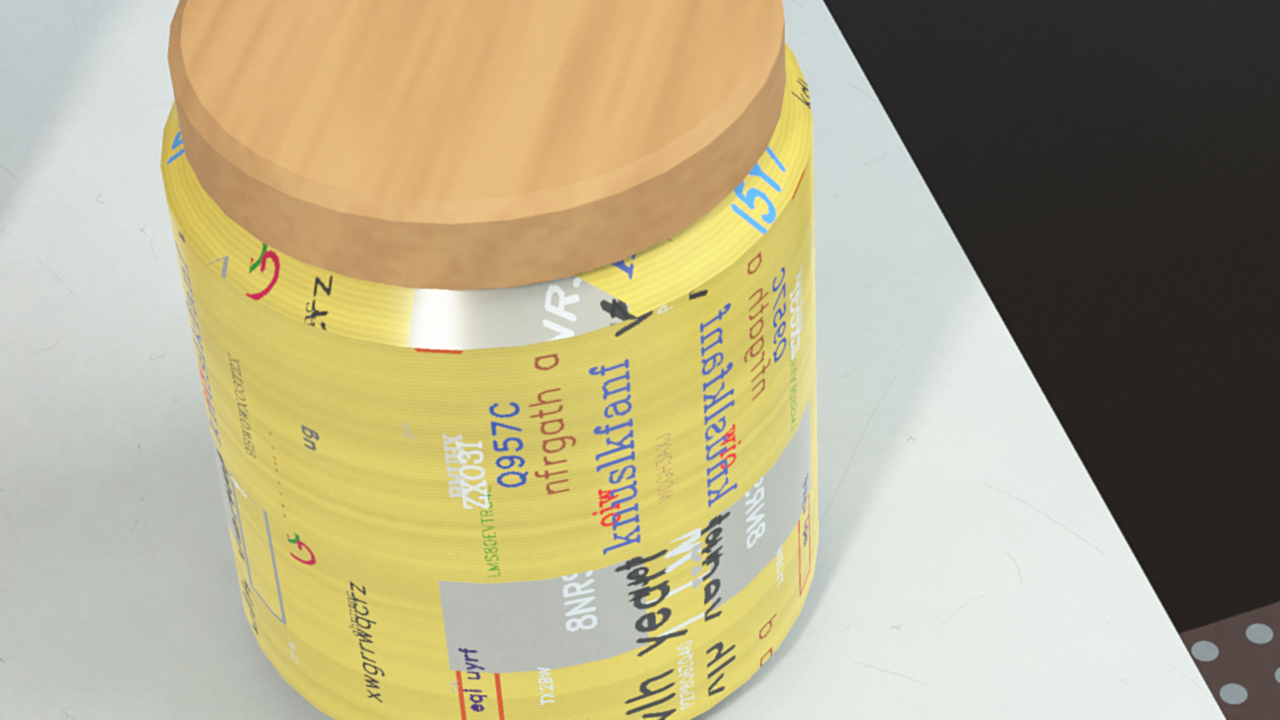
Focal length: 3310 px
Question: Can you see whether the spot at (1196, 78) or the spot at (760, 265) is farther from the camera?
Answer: the spot at (1196, 78)

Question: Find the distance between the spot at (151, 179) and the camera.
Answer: roughly 23.0 inches

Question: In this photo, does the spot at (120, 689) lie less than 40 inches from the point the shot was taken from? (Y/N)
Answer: Y

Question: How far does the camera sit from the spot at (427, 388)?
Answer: roughly 16.7 inches

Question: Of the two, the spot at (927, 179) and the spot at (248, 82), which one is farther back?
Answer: the spot at (927, 179)

